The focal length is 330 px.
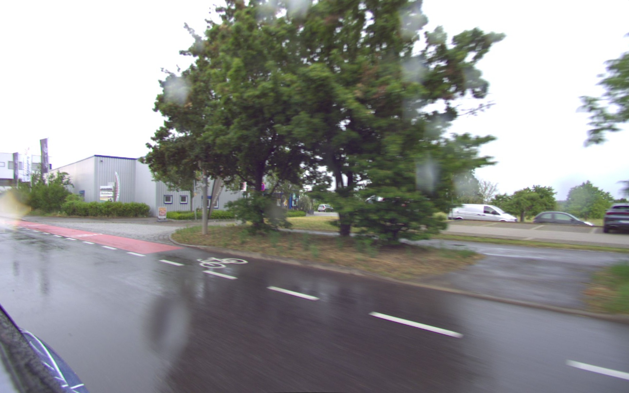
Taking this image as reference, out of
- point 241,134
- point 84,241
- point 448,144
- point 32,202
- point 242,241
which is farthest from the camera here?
point 32,202

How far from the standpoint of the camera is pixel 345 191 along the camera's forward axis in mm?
9097

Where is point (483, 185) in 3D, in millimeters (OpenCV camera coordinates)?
(4003, -224, 7549)

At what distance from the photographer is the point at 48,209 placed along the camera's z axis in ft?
105

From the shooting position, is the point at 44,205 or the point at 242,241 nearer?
the point at 242,241

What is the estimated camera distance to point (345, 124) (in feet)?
27.7

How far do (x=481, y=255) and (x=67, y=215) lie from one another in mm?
32925

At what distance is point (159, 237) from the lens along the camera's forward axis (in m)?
12.4

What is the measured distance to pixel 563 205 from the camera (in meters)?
66.4

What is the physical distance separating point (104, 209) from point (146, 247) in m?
21.8

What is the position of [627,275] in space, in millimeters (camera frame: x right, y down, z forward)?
(5368, 1312, 5525)

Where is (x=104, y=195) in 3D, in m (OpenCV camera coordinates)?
(-19.06, 0.03, 30.35)

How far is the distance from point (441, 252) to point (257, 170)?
29.8 feet

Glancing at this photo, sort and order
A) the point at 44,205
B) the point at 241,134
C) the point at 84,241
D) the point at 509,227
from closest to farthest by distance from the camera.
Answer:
the point at 241,134 < the point at 84,241 < the point at 509,227 < the point at 44,205

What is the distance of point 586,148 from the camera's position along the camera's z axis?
20.0 ft

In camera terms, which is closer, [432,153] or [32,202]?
[432,153]

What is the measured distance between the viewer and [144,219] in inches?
1081

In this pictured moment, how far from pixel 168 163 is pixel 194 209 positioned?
22602 mm

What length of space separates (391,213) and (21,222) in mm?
27187

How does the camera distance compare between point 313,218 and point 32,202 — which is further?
point 32,202

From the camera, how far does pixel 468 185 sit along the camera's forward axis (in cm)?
757

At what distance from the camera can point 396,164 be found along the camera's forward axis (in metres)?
7.57

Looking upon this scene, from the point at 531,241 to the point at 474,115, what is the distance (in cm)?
477
